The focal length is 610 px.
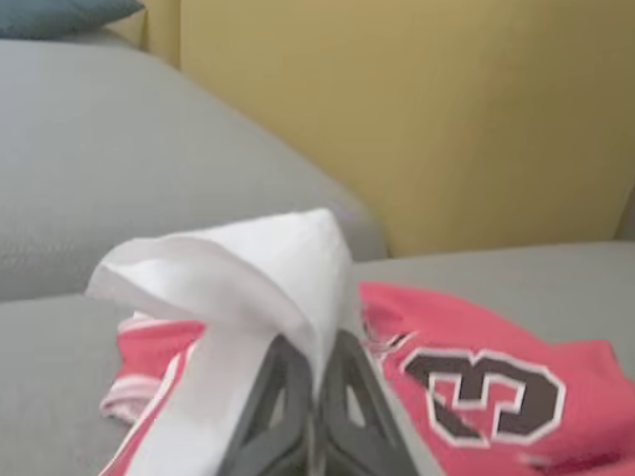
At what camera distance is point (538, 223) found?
0.74 meters

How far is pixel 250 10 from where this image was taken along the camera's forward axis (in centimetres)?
115.2

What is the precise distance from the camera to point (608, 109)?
704 millimetres

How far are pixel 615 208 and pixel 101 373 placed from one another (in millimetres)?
711

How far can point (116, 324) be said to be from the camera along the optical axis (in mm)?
365

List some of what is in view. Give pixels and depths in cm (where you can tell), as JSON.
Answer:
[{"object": "white cloth", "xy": [240, 281]}, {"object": "blue pillow", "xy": [8, 1], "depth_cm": 147.3}]

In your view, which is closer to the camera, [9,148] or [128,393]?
[128,393]

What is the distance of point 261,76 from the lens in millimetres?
1122

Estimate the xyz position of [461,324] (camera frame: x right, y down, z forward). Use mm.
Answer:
(80, 49, 335)

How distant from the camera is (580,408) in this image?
264 mm

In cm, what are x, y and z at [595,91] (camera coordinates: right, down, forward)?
(30.7, -16.1, 68.6)

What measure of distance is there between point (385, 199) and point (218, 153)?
8.68 inches

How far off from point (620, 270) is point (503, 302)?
17.9 centimetres

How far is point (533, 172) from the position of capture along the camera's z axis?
697 millimetres

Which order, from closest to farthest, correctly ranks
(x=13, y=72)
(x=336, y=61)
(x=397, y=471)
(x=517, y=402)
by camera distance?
1. (x=397, y=471)
2. (x=517, y=402)
3. (x=336, y=61)
4. (x=13, y=72)

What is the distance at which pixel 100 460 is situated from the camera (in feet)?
0.84

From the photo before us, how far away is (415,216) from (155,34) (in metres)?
1.23

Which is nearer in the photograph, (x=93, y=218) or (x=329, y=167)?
(x=93, y=218)
